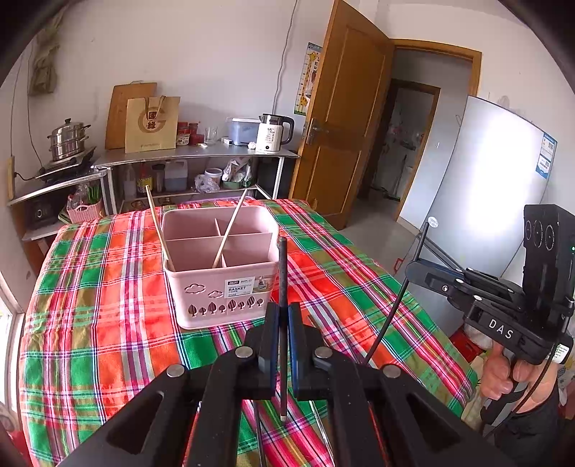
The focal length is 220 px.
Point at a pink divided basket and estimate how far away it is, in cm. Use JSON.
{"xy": [219, 283], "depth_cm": 26.1}
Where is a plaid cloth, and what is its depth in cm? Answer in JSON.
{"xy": [107, 287], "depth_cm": 29.3}
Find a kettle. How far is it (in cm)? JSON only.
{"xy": [274, 132], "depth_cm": 114.3}
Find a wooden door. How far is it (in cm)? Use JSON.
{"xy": [344, 119], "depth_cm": 135.1}
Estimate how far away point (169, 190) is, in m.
1.325
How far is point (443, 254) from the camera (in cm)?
85.4
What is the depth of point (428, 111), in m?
2.185
